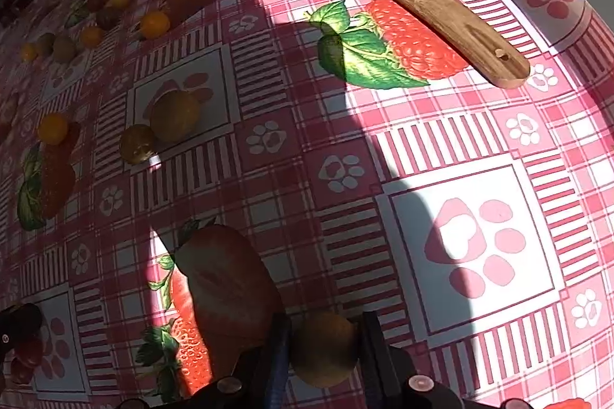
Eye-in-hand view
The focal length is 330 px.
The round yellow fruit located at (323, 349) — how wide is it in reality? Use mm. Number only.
23
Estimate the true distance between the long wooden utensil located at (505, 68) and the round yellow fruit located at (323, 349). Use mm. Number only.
159
